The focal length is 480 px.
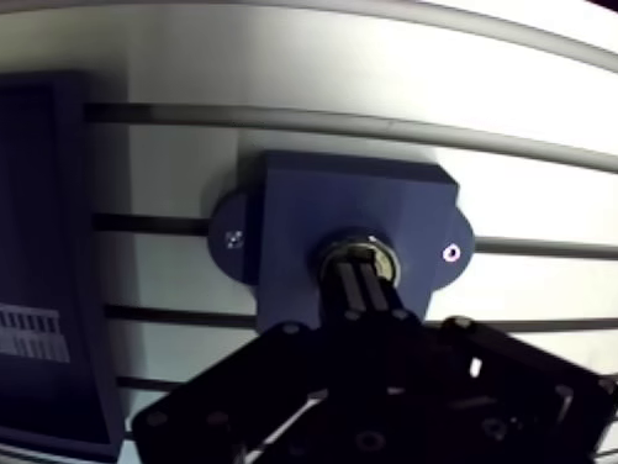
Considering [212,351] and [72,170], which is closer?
[72,170]

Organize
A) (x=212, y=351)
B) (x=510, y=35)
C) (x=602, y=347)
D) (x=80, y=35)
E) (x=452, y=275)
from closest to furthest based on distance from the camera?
(x=80, y=35)
(x=510, y=35)
(x=452, y=275)
(x=212, y=351)
(x=602, y=347)

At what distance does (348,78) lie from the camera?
0.179 meters

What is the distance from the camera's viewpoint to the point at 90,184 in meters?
0.189

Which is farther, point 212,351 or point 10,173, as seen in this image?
point 212,351

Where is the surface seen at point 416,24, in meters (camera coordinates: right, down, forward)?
(0.043, -0.082, 0.171)

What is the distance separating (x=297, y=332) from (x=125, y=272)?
11.7cm

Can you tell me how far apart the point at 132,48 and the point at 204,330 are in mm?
137

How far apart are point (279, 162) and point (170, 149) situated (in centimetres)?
4.7

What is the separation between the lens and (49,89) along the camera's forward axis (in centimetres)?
16.1

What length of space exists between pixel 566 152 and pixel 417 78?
0.090 m

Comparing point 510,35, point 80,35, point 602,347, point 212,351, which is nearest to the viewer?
point 80,35

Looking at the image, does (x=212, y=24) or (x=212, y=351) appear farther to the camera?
(x=212, y=351)

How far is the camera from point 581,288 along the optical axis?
0.239 meters

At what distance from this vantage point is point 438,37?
0.174 metres

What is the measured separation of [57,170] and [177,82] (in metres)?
0.064

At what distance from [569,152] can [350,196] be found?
121 mm

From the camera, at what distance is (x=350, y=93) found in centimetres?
18.2

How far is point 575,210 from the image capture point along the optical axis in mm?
215

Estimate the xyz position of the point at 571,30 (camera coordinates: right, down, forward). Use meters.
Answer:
(0.119, -0.089, 0.174)

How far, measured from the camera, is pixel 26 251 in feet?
0.635

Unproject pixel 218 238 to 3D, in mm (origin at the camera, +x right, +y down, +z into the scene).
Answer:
(-37, 3, 195)

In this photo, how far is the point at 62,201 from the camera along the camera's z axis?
7.25 inches
